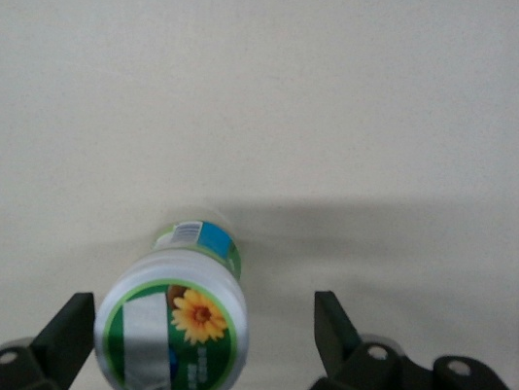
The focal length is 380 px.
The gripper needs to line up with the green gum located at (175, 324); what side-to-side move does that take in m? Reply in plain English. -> For the green gum located at (175, 324): 0.009 m to the left.
